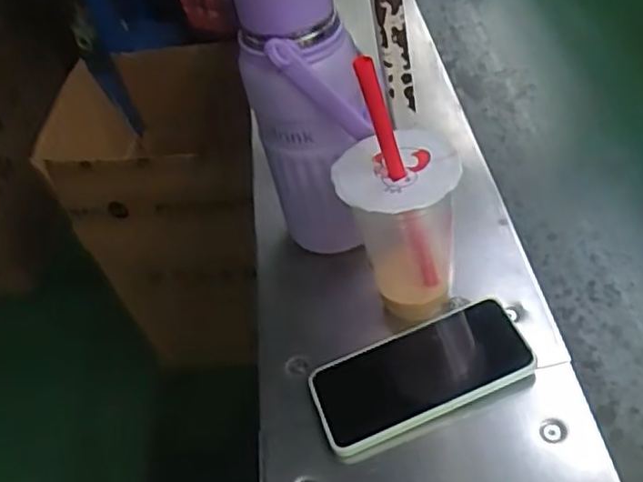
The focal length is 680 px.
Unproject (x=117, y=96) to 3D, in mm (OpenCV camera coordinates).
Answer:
(-432, -311, 1560)

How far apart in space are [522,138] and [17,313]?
4.717 ft

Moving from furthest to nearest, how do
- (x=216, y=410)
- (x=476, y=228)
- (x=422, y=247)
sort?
(x=216, y=410), (x=476, y=228), (x=422, y=247)

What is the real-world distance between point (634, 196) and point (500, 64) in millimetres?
281

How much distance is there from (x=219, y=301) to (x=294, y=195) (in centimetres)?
79.8

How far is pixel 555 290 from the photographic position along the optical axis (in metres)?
0.562

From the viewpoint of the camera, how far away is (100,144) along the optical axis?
137.7cm

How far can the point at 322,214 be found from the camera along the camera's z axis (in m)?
0.591

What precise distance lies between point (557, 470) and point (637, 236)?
26.8cm

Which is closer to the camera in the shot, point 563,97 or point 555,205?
point 555,205

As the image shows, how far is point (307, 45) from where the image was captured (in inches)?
19.14

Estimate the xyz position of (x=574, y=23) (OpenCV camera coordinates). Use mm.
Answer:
(333, -287, 866)

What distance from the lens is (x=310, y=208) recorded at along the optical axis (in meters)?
0.590

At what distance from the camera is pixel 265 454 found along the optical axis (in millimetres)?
496

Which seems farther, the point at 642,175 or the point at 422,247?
the point at 642,175

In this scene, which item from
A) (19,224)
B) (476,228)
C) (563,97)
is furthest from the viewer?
(19,224)

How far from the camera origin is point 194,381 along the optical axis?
146.0cm

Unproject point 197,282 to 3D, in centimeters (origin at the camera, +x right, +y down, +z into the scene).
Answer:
(-22.9, 8.0, 133.3)

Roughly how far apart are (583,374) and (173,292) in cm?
99.3

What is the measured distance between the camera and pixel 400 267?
1.772 ft

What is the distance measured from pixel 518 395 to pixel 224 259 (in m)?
0.858

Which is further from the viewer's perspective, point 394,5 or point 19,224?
point 19,224

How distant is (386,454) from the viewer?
1.547 ft
